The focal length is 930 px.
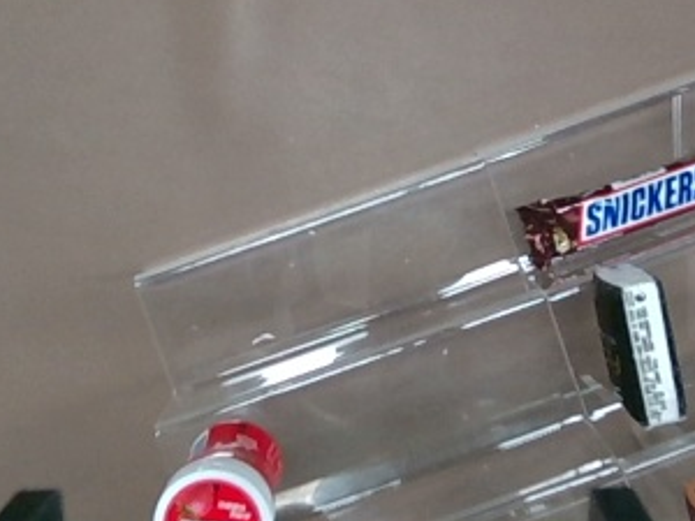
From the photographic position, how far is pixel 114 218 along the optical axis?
590 millimetres

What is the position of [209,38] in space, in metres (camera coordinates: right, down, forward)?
(-0.087, -0.141, 0.577)

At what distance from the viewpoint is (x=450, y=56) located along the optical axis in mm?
577

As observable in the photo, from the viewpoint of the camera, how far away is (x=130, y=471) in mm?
610

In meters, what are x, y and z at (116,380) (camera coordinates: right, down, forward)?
(-0.146, 0.076, 0.603)

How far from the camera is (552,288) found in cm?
56.4

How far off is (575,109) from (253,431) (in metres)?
0.28

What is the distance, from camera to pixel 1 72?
0.58 meters

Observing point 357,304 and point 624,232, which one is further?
point 357,304

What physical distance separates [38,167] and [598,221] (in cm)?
34.5

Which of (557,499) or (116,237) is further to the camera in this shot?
(116,237)

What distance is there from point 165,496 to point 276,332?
0.19m

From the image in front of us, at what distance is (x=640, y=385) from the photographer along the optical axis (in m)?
0.45

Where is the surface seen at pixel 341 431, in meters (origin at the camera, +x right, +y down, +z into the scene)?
(-0.003, 0.109, 0.598)

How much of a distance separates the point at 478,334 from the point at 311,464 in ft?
0.44

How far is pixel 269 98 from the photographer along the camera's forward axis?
581mm

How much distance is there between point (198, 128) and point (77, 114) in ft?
0.25

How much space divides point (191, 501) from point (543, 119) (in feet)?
1.05

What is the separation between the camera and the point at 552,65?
0.58 m

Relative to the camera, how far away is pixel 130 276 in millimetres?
594

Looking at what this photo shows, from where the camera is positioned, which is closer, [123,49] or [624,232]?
[624,232]
